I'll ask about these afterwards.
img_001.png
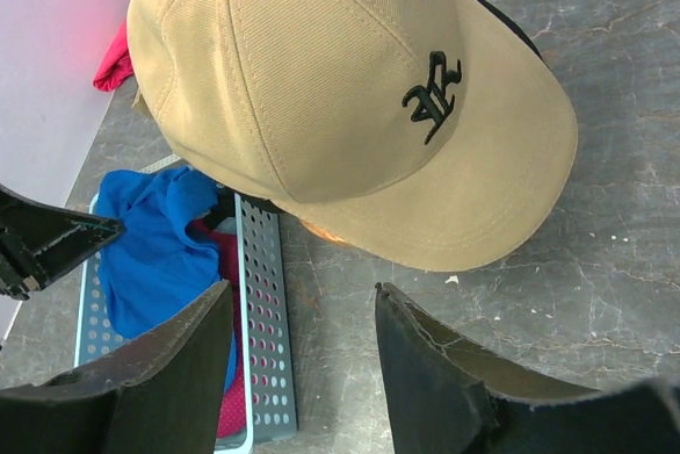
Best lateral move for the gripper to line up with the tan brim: right.
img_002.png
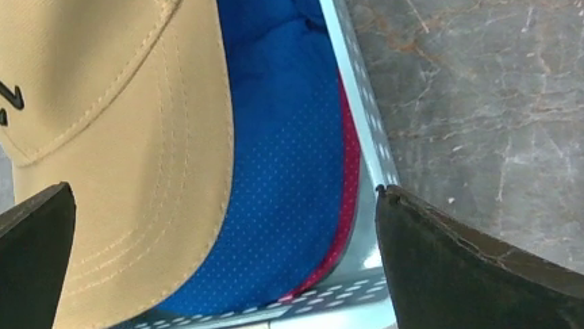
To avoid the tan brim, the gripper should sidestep right.
